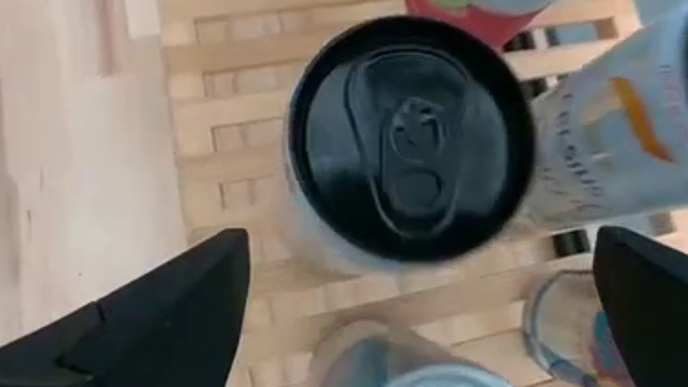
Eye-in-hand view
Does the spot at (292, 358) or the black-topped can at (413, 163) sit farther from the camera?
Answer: The spot at (292, 358).
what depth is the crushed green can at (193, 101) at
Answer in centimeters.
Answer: Crushed green can not visible.
